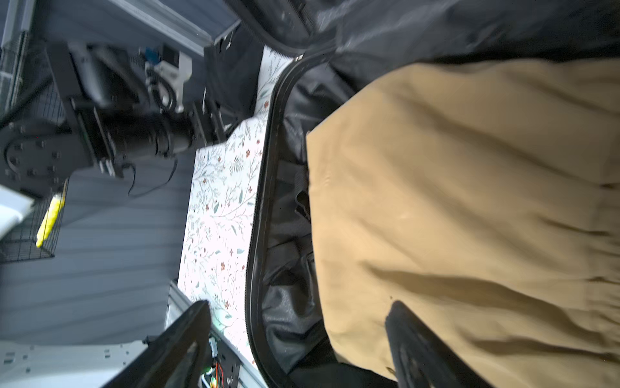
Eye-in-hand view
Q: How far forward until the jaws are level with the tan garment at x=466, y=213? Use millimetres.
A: ~73 millimetres
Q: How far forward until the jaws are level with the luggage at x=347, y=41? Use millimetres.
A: ~167 millimetres
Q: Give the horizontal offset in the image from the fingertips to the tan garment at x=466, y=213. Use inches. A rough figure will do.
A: Right 5 inches
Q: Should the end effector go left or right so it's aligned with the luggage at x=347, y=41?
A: Right
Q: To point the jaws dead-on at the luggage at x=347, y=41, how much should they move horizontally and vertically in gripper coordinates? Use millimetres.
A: Right 46 millimetres / up 111 millimetres
